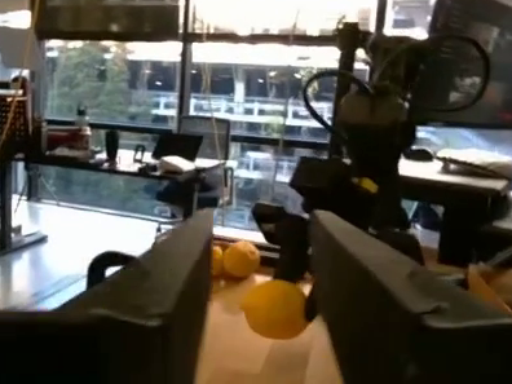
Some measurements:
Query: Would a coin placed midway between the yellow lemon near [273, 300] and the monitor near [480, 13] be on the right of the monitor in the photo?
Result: no
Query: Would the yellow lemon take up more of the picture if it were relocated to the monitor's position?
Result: no
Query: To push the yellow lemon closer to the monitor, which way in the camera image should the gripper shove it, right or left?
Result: right
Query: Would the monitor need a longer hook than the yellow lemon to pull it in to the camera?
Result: yes
